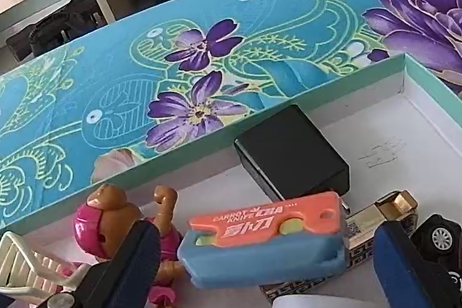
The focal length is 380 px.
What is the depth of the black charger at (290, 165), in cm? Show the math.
Real size ~ 4.1 cm
Opposite edges: (262, 189), (324, 138)
Size in pixels = sqrt((324 - 262)**2 + (189 - 138)**2) = 80 px
Distance from the camera = focal length * real size / size in pixels = 380 * 4.1 / 80 = 19.5 cm
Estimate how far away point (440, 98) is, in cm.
20.4
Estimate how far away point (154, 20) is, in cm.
35.6
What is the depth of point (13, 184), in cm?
26.2
